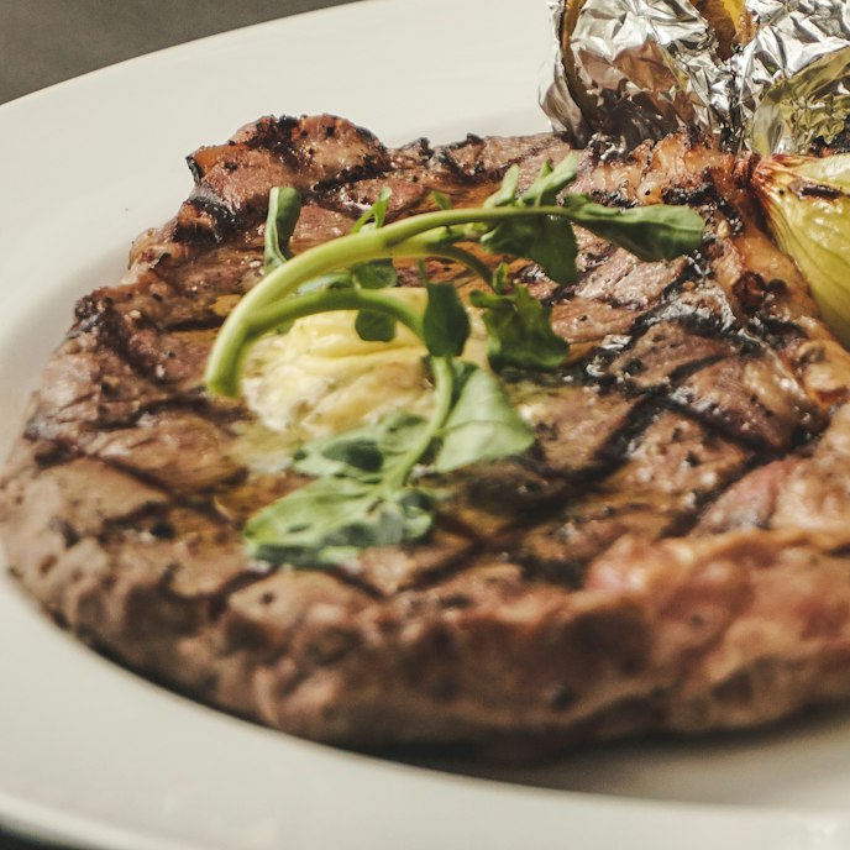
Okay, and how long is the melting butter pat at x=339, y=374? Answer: 3.2 cm
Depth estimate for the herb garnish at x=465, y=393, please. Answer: 34.2 cm
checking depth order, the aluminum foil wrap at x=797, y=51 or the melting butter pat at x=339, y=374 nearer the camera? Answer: The melting butter pat
